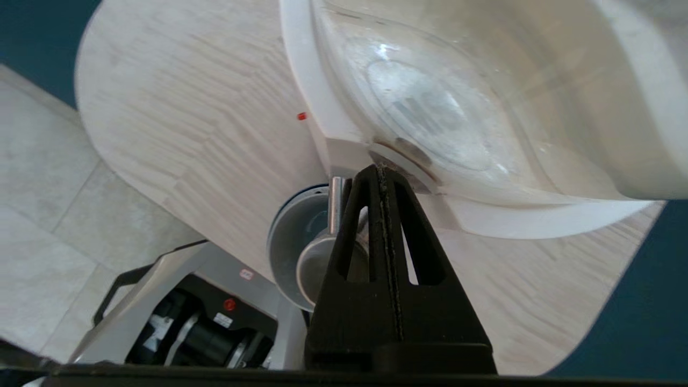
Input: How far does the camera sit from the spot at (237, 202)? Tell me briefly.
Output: From where the picture was taken, the spot at (237, 202) is about 35.6 cm away.
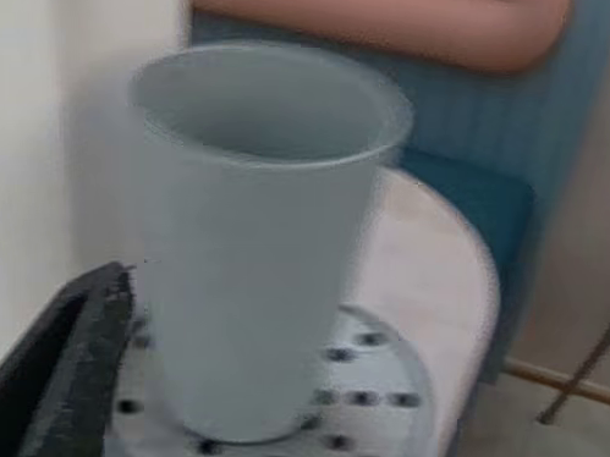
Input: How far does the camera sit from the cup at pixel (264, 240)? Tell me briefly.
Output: From where the picture was taken, the cup at pixel (264, 240) is about 21.6 cm away.
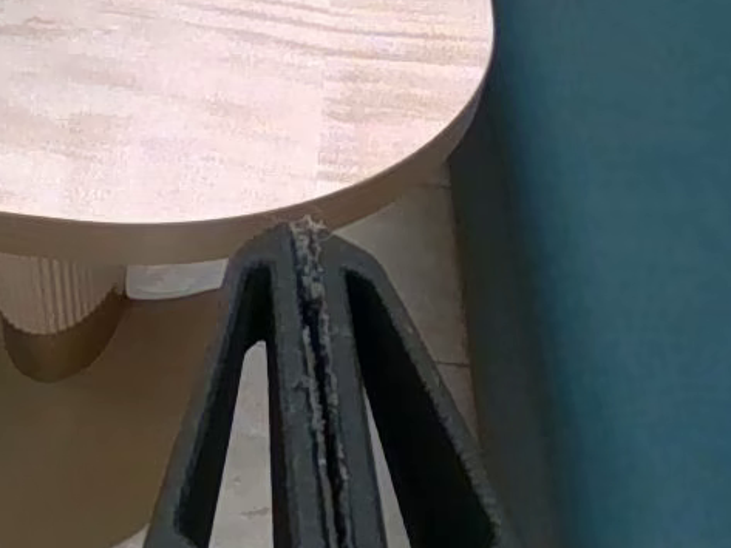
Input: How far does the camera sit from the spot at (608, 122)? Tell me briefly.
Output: From where the picture was taken, the spot at (608, 122) is about 87.1 cm away.
